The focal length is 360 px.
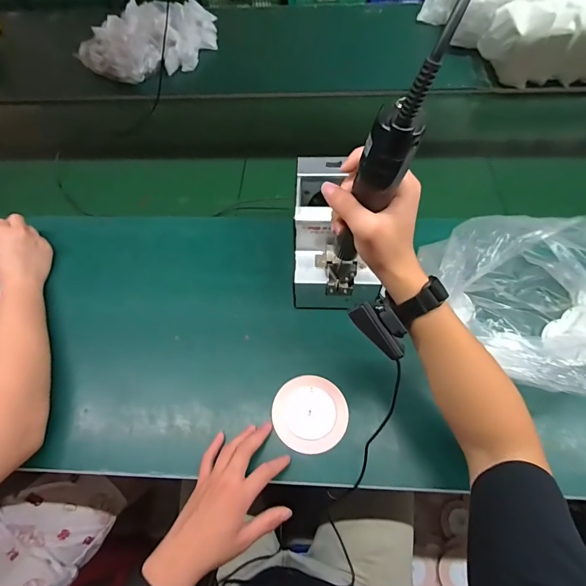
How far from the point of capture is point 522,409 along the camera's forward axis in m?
0.364

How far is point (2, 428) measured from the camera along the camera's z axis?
0.435 metres

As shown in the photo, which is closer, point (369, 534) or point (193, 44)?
point (369, 534)

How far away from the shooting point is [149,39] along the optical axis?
91.6cm

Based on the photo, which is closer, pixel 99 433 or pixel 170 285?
pixel 99 433

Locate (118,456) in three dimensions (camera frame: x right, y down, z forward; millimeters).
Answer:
(-231, 218, 466)

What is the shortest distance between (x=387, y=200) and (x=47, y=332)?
537 mm

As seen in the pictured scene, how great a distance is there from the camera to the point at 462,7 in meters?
0.206

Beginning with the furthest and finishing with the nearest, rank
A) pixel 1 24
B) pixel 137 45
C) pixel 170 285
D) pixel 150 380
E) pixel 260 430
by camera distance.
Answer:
pixel 1 24 → pixel 137 45 → pixel 170 285 → pixel 150 380 → pixel 260 430

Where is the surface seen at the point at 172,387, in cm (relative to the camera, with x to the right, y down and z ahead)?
(-17.6, 13.9, 51.9)

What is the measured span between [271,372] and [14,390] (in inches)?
13.56

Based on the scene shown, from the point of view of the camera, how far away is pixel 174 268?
0.608m

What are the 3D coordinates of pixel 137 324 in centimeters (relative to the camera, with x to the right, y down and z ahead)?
(-24.8, 5.1, 56.7)

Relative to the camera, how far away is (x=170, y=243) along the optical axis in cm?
62.5

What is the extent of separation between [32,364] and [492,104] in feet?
3.529

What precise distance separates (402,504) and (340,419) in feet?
0.858

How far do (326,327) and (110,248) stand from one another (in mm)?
396

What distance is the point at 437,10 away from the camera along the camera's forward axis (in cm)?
97.2

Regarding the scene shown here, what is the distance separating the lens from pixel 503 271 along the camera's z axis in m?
0.589

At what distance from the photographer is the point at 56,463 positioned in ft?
1.534

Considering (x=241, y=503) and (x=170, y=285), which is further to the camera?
(x=170, y=285)

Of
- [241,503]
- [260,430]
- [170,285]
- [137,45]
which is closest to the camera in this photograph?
[241,503]

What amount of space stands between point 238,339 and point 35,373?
288mm
